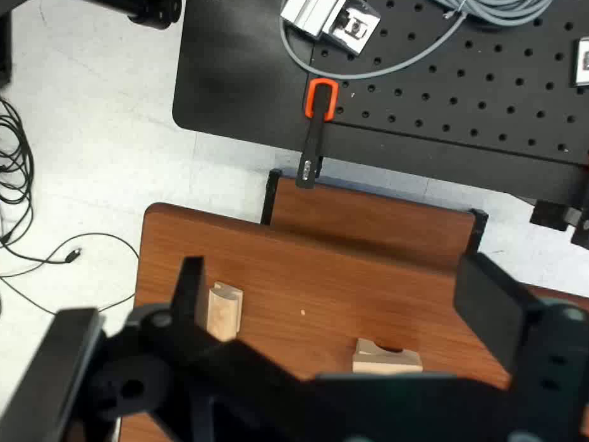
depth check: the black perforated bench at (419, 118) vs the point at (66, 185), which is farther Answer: The point at (66, 185) is the farther one.
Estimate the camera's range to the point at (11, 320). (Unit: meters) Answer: Close to 1.481 meters.
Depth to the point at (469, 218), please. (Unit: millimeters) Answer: I'd estimate 1060 millimeters.
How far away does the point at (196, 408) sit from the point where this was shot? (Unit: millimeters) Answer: Roughly 95 millimeters.
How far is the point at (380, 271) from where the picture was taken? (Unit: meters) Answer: 0.479 meters or so.
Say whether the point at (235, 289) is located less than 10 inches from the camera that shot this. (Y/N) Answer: N.
